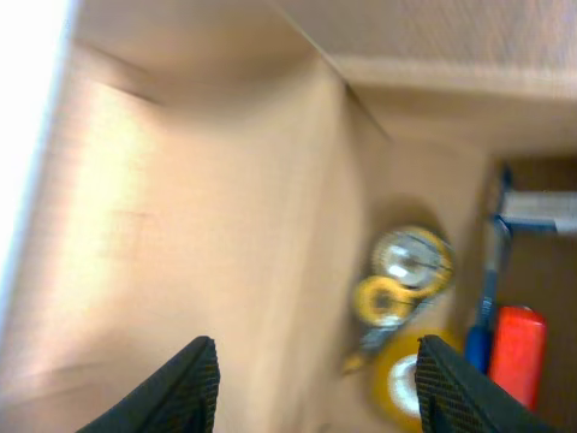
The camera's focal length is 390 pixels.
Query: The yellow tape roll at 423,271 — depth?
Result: About 22.7 cm
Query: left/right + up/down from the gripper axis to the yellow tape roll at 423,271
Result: 6.0 cm right; 5.5 cm down
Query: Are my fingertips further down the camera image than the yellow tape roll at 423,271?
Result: Yes
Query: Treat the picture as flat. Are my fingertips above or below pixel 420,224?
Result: Below
